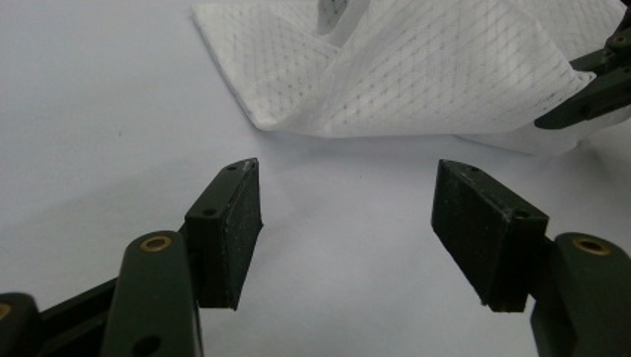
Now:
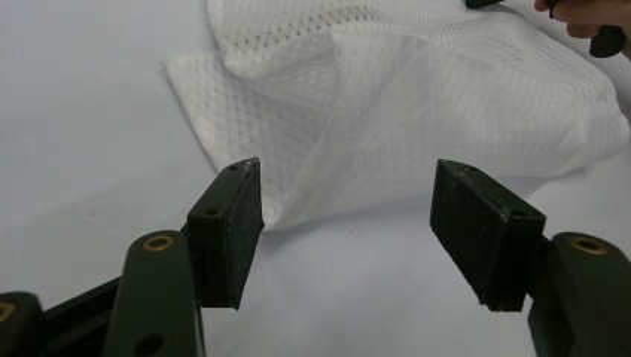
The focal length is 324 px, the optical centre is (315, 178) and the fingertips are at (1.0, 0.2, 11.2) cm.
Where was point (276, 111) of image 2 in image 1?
[302, 53]
